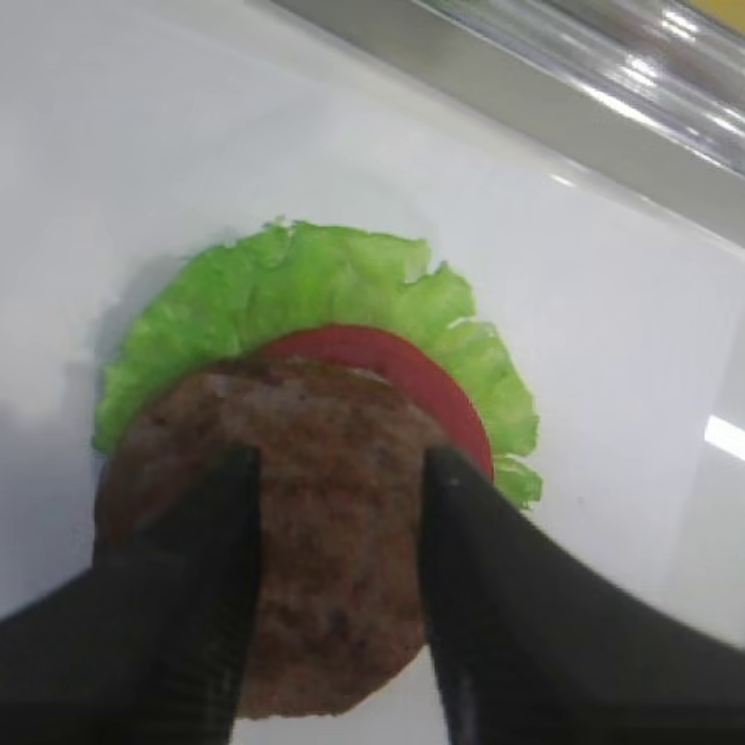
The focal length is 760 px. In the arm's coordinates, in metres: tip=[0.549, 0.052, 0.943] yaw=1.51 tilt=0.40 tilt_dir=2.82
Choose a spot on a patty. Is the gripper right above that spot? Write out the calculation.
Patty: pixel (340, 438)
Spot straight below the gripper: (332, 484)
Error right in the image ~ 0.002 m
Error up in the image ~ 0.008 m
Image right, in the arm's axes = (cos(yaw), sin(yaw)) = (cos(1.51), sin(1.51)) = (0.061, 0.998)
Image up, in the arm's axes = (-sin(yaw), cos(yaw)) = (-0.998, 0.061)
Move = error right * image right + error up * image up = 0.002 * (0.061, 0.998) + 0.008 * (-0.998, 0.061) = (-0.008, 0.002) m
Target = tip + move = (0.549, 0.052) + (-0.008, 0.002) = (0.541, 0.054) m
Length of the move = sqrt((-0.008)**2 + 0.002**2) = 0.008 m
Lined up (within 0.02 m)? 0.008 < 0.02, so yes
